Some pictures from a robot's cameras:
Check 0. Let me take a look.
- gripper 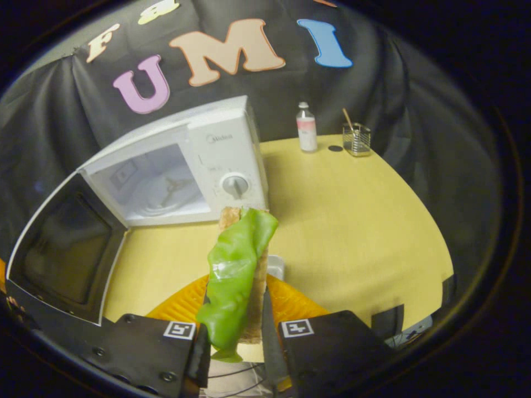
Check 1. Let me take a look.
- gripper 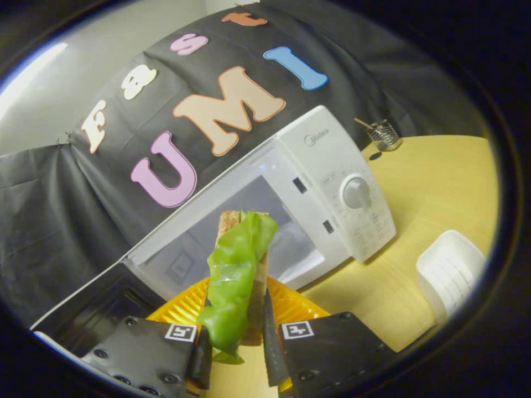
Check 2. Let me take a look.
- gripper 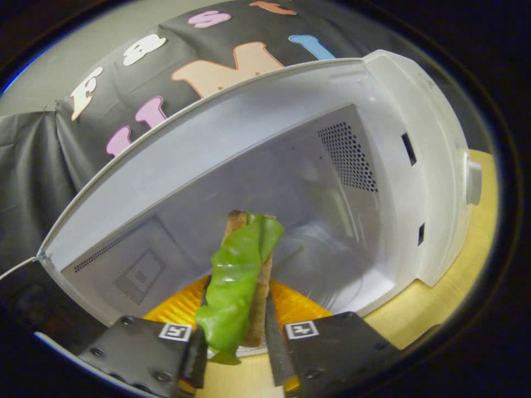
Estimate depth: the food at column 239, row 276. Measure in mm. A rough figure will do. 94 millimeters
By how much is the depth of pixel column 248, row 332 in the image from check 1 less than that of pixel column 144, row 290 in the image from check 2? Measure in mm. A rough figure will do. 86 millimeters
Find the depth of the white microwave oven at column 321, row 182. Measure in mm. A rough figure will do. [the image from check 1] 192 millimeters
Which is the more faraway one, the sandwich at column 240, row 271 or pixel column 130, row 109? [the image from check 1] pixel column 130, row 109
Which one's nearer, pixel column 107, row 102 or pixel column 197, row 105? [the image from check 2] pixel column 197, row 105
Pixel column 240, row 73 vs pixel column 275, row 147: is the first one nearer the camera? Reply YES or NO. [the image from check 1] NO
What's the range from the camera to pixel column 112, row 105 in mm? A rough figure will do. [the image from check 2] 389 millimeters
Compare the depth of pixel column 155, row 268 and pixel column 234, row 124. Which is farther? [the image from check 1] pixel column 234, row 124
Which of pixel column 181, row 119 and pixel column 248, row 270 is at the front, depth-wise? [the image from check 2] pixel column 181, row 119
